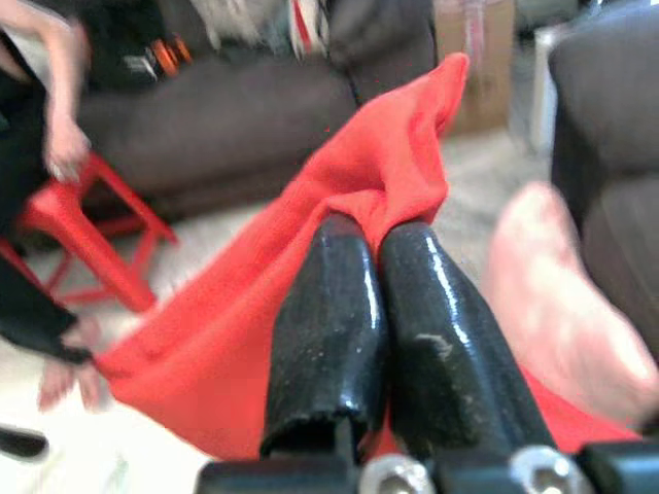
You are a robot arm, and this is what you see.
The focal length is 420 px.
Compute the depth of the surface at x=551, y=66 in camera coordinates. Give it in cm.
I'd estimate 67.7 cm.
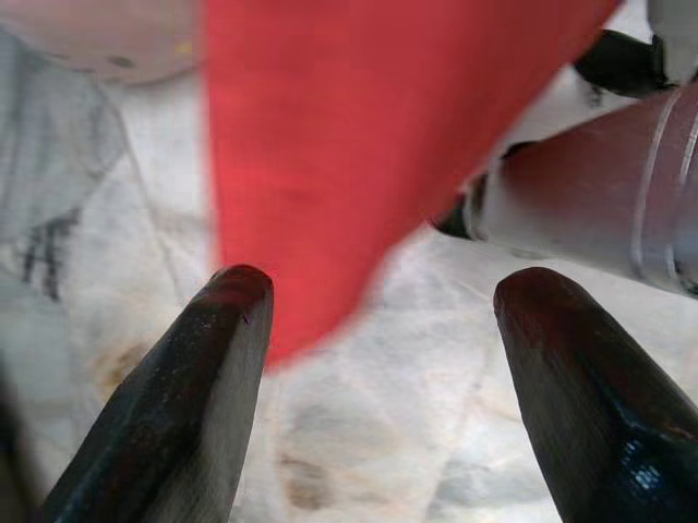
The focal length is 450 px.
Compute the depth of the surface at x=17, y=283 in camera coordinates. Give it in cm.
I'd estimate 89.4 cm.
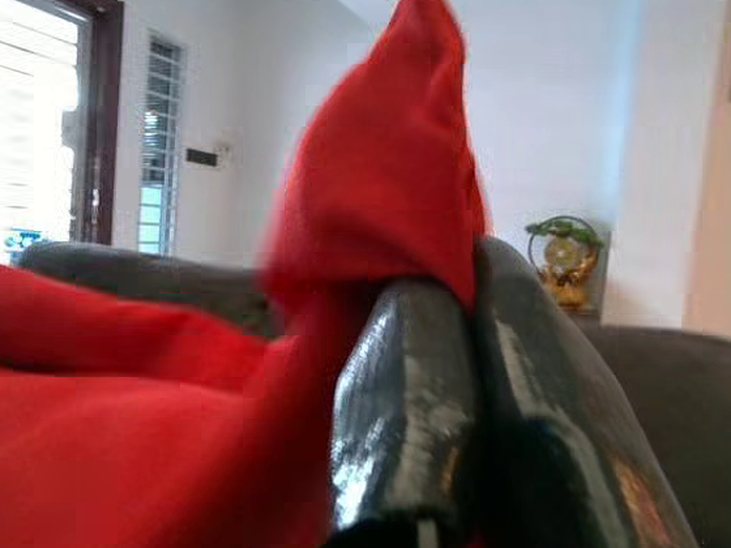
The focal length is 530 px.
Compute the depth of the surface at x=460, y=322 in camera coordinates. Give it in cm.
I'd estimate 6.6 cm.
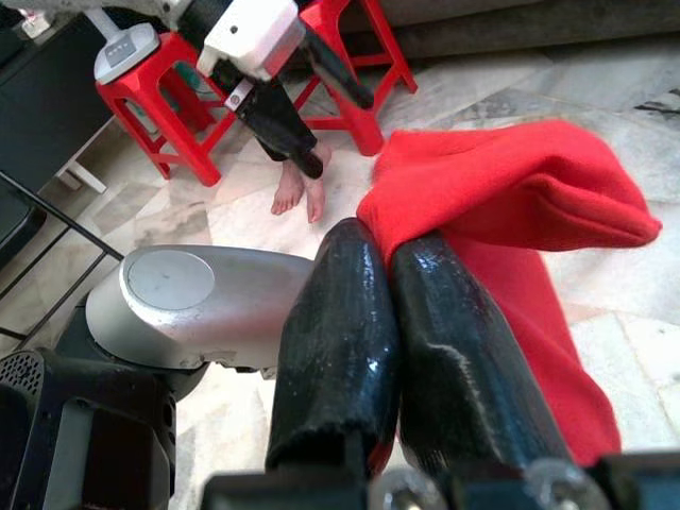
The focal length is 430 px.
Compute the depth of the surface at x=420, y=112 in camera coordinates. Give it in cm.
I'd estimate 125.8 cm.
